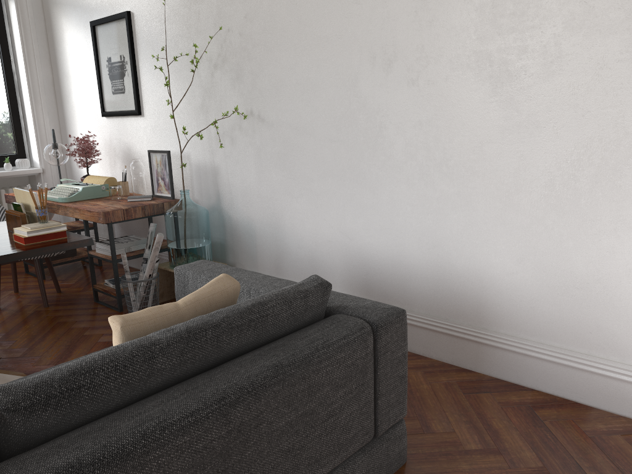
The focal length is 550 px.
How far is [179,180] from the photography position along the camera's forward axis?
14.5 ft

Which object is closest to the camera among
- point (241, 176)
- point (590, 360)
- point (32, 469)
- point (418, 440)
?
point (32, 469)

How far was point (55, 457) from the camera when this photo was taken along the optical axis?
1175 mm

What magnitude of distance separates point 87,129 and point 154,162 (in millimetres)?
1464

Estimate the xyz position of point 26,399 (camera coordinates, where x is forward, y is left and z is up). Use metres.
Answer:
(1.22, 0.65, -0.33)

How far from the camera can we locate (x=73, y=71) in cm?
523

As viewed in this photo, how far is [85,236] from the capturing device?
9.61 ft

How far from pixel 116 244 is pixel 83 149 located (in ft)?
4.37

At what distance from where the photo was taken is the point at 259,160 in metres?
3.73

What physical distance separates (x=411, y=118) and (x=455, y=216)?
565 millimetres

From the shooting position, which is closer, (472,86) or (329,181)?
(472,86)

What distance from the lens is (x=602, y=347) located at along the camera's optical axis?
246 centimetres

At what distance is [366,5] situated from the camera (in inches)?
115

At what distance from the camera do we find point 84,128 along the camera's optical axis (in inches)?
209

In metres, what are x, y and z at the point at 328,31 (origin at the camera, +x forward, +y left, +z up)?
(3.13, -0.07, 1.24)

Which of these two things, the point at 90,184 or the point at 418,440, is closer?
the point at 418,440

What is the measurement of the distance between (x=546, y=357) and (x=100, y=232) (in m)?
4.42

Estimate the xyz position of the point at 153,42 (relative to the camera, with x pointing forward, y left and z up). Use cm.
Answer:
(427, 126, 161)

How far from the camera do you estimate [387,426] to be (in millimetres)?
2019

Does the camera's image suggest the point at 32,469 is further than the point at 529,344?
No

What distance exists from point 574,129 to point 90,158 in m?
3.97

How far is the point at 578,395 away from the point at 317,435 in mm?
1494

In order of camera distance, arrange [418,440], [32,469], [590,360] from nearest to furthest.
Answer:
1. [32,469]
2. [418,440]
3. [590,360]
